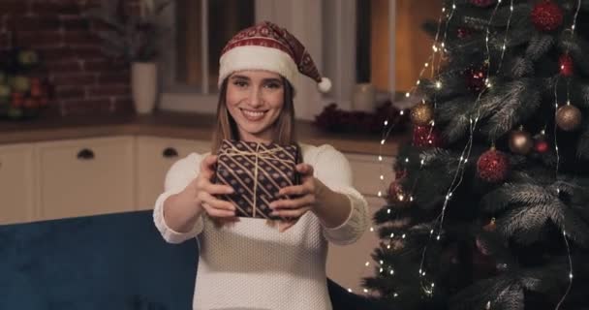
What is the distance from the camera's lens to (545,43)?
2.78 meters

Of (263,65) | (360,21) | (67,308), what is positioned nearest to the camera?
(263,65)

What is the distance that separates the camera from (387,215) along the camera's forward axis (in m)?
3.18

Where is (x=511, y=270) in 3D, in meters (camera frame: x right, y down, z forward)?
(0.53, 0.28, 2.86)

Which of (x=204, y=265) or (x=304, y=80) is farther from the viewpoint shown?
(x=304, y=80)

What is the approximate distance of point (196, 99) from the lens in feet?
16.6

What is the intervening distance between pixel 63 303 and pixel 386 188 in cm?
148

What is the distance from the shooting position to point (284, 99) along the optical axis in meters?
2.16

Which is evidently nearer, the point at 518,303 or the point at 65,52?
the point at 518,303

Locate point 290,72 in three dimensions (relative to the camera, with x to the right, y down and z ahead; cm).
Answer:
(-1, -15, 216)

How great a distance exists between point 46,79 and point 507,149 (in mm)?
2413

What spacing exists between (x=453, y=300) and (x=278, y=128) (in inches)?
38.9

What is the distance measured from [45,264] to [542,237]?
3.81 ft

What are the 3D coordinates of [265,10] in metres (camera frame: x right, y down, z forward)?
(-0.12, -0.58, 4.73)

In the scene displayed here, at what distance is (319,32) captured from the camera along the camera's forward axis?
4578mm

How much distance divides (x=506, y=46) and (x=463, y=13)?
0.60 ft

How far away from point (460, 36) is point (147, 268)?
3.27 ft

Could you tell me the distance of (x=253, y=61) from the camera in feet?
6.96

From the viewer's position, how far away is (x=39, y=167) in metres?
4.31

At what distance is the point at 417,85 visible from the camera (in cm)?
304

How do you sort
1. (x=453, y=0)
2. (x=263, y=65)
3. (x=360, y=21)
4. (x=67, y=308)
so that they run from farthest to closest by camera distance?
(x=360, y=21)
(x=453, y=0)
(x=67, y=308)
(x=263, y=65)

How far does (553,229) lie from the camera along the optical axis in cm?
285
